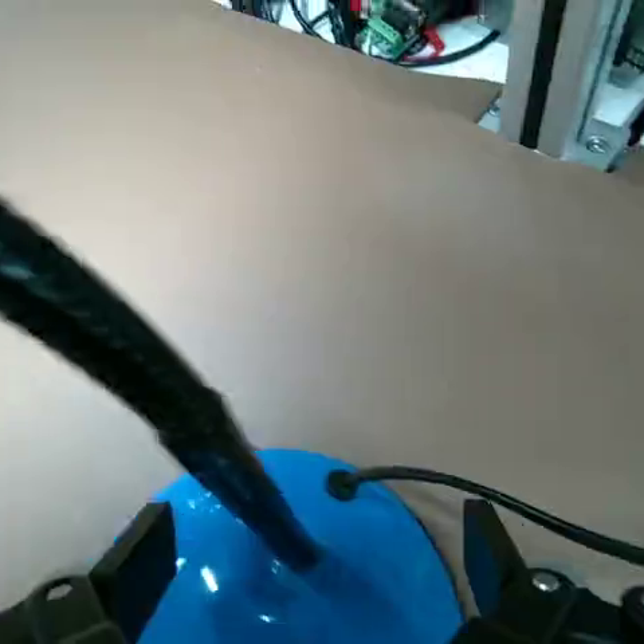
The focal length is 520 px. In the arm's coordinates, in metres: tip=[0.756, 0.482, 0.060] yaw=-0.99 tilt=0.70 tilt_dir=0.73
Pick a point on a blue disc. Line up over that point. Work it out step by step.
Blue disc: pixel (377, 577)
Spot straight below the gripper: (334, 522)
Gap right in the image ≈ 0.014 m
Gap up in the image ≈ -0.017 m
Image right, in the arm's axes = (cos(yaw), sin(yaw)) = (cos(-0.99), sin(-0.99)) = (0.549, -0.836)
Image up, in the arm's axes = (-sin(yaw), cos(yaw)) = (0.836, 0.549)
Move = gap right · image right + gap up · image up = 0.014 · (0.549, -0.836) + (-0.017) · (0.836, 0.549) = (-0.007, -0.021) m
Goal = tip + move = (0.756, 0.482) + (-0.007, -0.021) = (0.749, 0.461) m
Distance to move = √((-0.007)² + (-0.021)²) = 0.022 m
Lined up before moving (within 0.02 m)? 0.022 ≥ 0.02, so no
